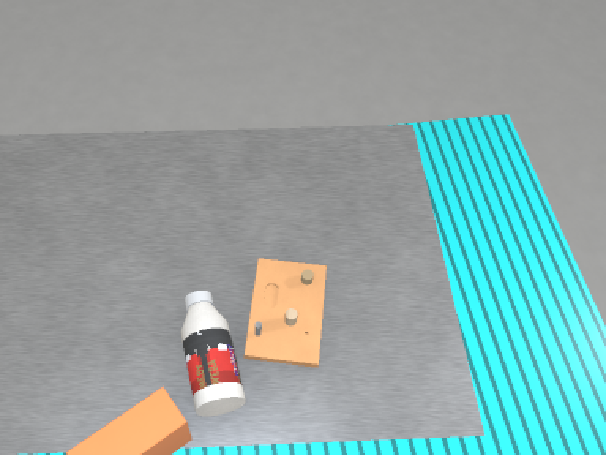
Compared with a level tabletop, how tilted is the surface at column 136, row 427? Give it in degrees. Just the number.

0

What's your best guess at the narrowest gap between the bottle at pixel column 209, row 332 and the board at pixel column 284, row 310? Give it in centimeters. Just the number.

1.4

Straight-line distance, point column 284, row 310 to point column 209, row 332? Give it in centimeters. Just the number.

10.1

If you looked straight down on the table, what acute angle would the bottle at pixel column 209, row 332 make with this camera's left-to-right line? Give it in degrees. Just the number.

75

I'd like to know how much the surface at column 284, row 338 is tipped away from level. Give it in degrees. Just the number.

0

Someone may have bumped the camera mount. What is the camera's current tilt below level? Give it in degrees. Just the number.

57

